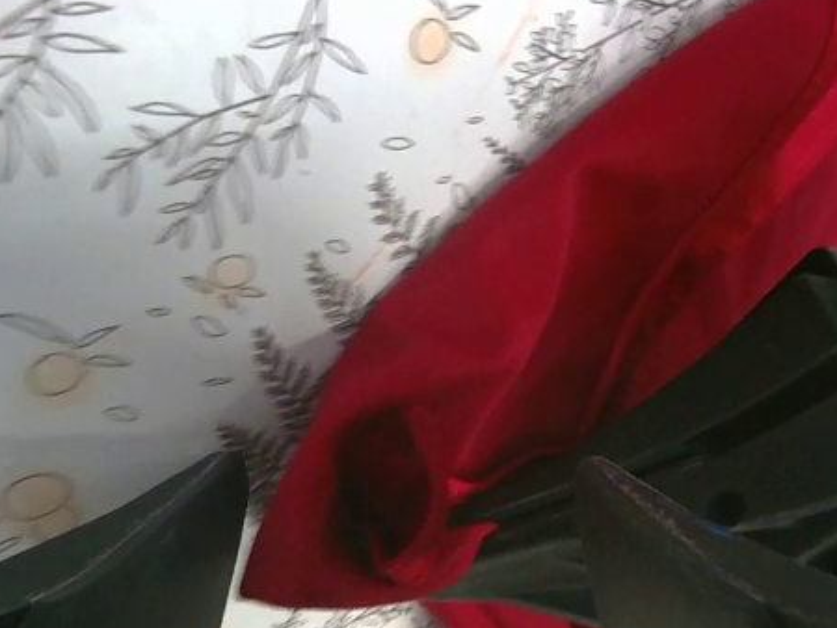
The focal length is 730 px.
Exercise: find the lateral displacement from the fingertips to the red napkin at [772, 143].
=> 96 millimeters to the right
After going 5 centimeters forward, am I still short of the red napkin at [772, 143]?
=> yes
